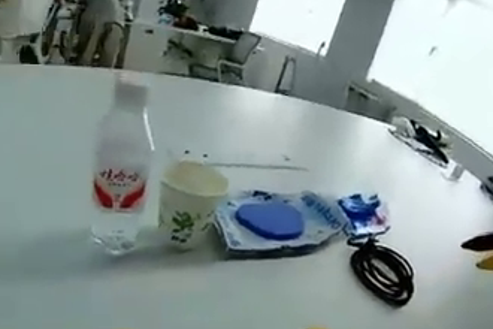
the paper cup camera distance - 0.33 m.
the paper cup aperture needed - 0.06 m.
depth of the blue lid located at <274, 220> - 0.43 m.
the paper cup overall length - 0.09 m.
